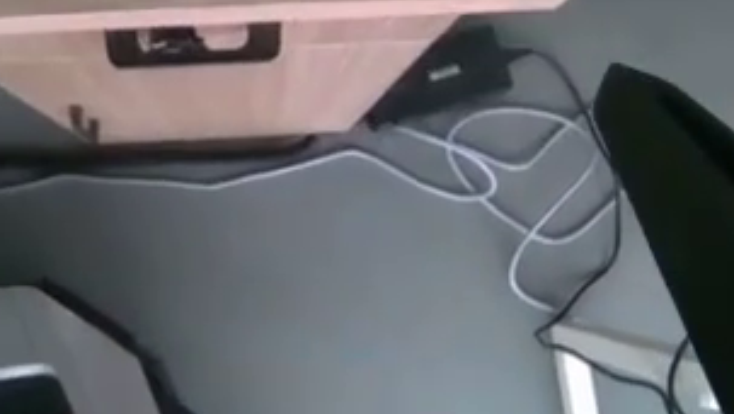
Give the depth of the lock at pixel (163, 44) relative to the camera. Maybe 43.8 centimeters.
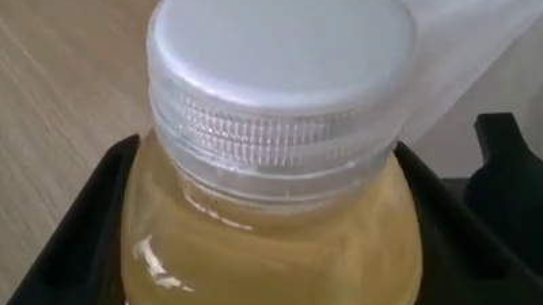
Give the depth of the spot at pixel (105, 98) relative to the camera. Maybe 31.3 centimeters.
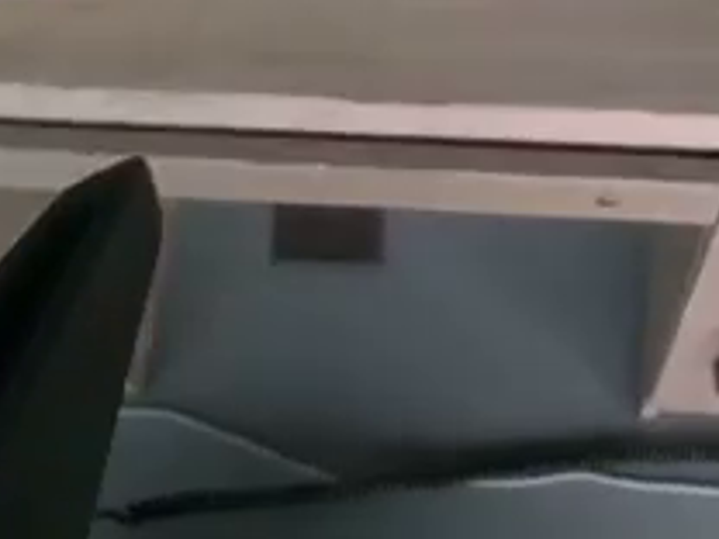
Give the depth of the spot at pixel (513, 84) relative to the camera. Maybe 42.8 centimeters.
